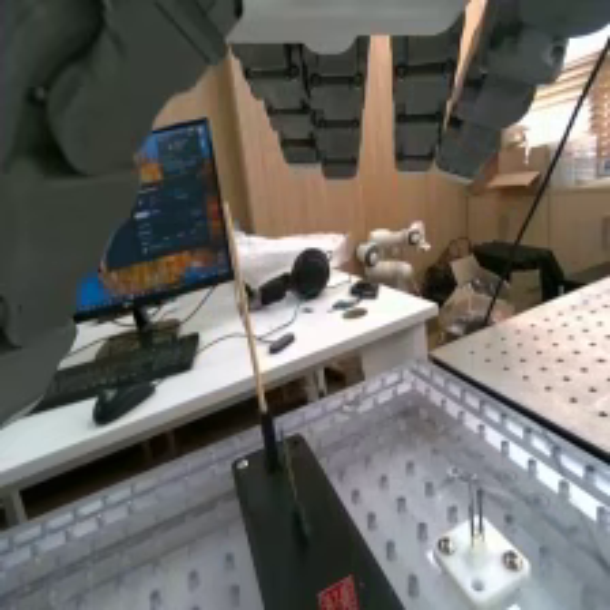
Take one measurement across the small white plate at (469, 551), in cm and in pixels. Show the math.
True size ≈ 3.9 cm
Edges: (444, 567), (499, 532)
Apparent size = √((499 - 444)² + (567 - 532)²) = 65 px
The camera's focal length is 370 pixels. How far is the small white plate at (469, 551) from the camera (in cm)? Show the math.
Depth = focal length · true size / apparent size = 370 · 3.9 / 65 = 22.2 cm
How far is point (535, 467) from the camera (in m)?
0.279
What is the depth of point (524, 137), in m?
2.868
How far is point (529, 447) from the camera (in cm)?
29.6
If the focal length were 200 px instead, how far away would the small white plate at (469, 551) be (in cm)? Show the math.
Depth = focal length · true size / apparent size = 200 · 3.9 / 65 = 12.0 cm
